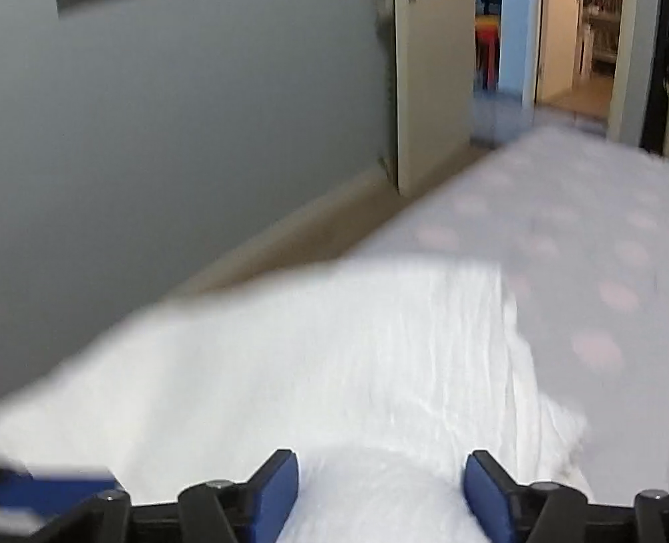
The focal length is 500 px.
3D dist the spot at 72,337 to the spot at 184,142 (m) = 0.64
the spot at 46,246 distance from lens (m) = 1.15
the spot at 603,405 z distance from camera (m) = 0.52
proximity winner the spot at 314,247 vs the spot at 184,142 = spot at 184,142
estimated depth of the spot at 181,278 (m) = 1.54
